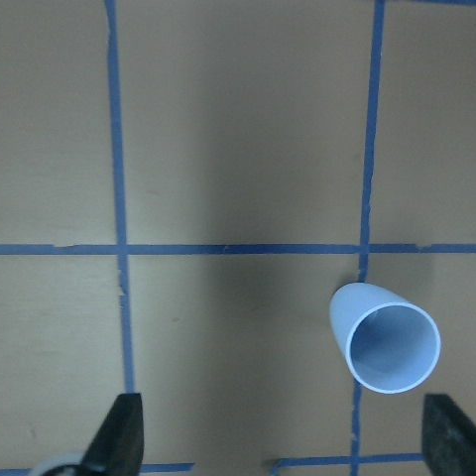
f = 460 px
How far left or right of the fingertips is the cup at (387, 337) (cm)? It's 12.5 centimetres right.
